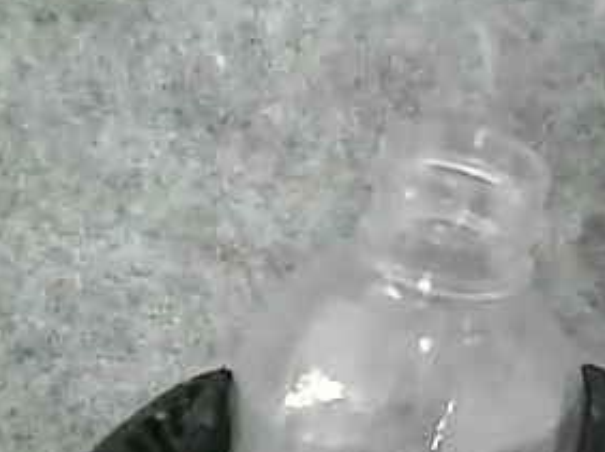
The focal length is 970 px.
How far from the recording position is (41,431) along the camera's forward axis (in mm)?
167

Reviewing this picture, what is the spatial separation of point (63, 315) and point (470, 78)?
0.079m

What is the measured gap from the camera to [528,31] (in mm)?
161

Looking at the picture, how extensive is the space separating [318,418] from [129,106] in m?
0.062

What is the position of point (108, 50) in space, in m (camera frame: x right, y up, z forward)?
(-0.032, 0.029, 0.166)

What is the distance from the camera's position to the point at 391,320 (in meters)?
0.149

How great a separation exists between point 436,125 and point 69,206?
6.3 cm

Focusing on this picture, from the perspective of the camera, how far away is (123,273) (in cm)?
16.6

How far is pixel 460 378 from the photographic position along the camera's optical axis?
0.483ft

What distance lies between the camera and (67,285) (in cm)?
16.7

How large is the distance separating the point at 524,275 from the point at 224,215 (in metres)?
0.051

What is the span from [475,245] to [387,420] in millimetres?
31

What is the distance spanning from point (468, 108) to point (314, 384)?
5.3 centimetres

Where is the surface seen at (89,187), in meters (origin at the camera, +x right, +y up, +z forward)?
(-0.036, 0.006, 0.167)

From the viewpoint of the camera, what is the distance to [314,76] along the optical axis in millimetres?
164

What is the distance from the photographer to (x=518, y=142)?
161 millimetres

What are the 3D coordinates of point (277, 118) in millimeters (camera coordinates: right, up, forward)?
(-4, 18, 164)

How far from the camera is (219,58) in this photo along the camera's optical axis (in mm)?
165
